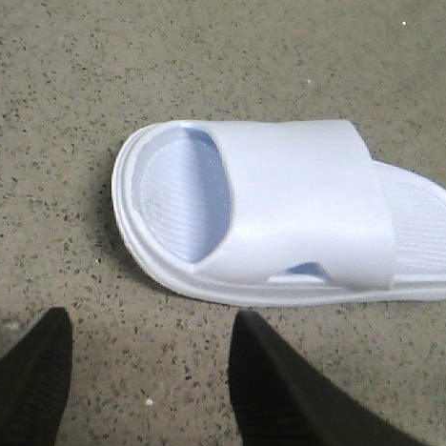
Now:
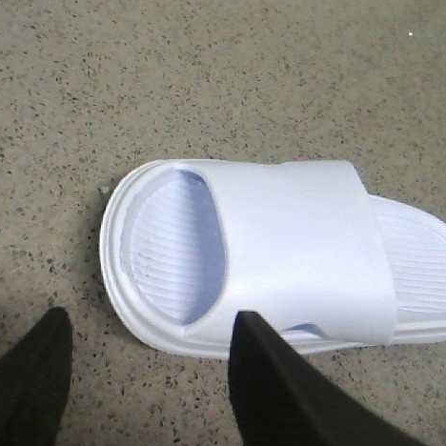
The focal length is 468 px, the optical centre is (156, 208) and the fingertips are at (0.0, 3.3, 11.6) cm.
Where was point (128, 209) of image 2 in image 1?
[137, 156]
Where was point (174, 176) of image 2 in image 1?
[180, 135]
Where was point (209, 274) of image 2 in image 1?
[215, 223]
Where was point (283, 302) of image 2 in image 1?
[286, 242]
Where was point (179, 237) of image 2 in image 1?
[186, 191]
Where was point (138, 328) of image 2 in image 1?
[151, 265]
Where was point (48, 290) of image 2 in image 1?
[63, 236]
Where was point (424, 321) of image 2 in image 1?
[425, 274]
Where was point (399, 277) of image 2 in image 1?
[399, 233]
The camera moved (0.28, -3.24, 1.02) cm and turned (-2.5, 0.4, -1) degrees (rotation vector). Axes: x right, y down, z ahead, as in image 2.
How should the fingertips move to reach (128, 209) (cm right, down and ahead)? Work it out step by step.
Same point in image 1: (137, 156)
Lens distortion: small
Corrected for the turn = (137, 156) rotated by (2.5, -0.4, 1) degrees = (135, 135)
Parallax in y = 135 - 209 = -74 px
Pixels from centre = 135 - 208 = -73 px
Depth = (focal length · move down - pixels from centre · move ahead) / parallax = (468 · (-3.24) - (-73) · 1.02) / (-74) = (-1516.32 - (-74.46)) / (-74) = -1441.86 / (-74) = 19.5 cm
Right of the camera = (x - centre x) · depth / focal length = (128 - 156) · 19.5 / 468 = -1.2 cm
Down from the camera = (y - centre y) · depth / focal length = (209 - 208) · 19.5 / 468 = 0.0 cm
Offset = (right, down, depth) - fingertips = (-1.2, 0.0, 19.5) - (0.0, 3.3, 11.6) = (-1.2, -3.3, 7.9) cm
Would the fingertips close on that exact spot? no
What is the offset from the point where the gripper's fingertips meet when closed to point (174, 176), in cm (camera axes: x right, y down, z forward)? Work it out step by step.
Same point in image 1: (180, 135)
Lens distortion: small
Corrected for the turn = (180, 135) rotated by (2.5, -0.4, 1) degrees = (178, 114)
Parallax in y = 114 - 176 = -62 px
Pixels from centre = 114 - 208 = -94 px
Depth = (focal length · move down - pixels from centre · move ahead) / parallax = (468 · (-3.24) - (-94) · 1.02) / (-62) = (-1516.32 - (-95.88)) / (-62) = -1420.44 / (-62) = 22.9 cm
Right of the camera = (x - centre x) · depth / focal length = (174 - 156) · 22.9 / 468 = 0.9 cm
Down from the camera = (y - centre y) · depth / focal length = (176 - 208) · 22.9 / 468 = -1.6 cm
Offset = (right, down, depth) - fingertips = (0.9, -1.6, 22.9) - (0.0, 3.3, 11.6) = (0.9, -4.9, 11.3) cm
Would the fingertips close on that exact spot? no
